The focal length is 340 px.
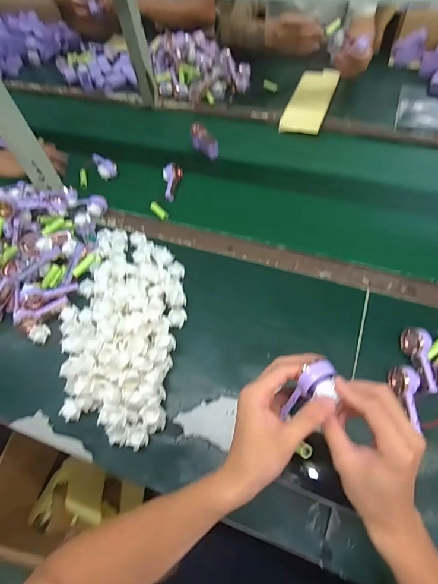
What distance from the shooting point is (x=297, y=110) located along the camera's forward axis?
2.880ft

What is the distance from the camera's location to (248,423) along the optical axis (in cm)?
33.0

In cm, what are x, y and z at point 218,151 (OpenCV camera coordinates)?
(0.0, -34.0, 82.4)

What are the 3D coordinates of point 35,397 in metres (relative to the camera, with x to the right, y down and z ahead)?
(-0.287, 0.165, 0.556)

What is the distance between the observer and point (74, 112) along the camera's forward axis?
2.961 feet

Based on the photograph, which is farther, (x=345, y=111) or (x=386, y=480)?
(x=345, y=111)

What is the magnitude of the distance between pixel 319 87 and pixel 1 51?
1.068m

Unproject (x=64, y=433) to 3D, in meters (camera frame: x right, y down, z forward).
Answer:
(-0.229, 0.211, 0.527)

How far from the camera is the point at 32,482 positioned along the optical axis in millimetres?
885

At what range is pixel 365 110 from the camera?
2.826 ft

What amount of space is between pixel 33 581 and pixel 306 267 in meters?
0.549

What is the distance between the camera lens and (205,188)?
2.572 ft

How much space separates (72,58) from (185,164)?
0.650 metres

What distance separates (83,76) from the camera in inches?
40.48

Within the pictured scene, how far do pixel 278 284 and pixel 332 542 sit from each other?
0.375 meters

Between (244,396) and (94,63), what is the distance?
1157mm

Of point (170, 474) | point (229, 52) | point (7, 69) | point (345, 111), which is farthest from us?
point (7, 69)

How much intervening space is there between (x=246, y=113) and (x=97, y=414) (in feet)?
2.613

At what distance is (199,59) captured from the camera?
3.067 feet

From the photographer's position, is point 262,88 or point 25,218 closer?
point 25,218

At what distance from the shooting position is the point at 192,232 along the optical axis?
707 millimetres

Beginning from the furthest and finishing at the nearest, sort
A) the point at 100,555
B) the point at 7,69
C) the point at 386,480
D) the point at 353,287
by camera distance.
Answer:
the point at 7,69, the point at 353,287, the point at 100,555, the point at 386,480

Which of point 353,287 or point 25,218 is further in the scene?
point 25,218
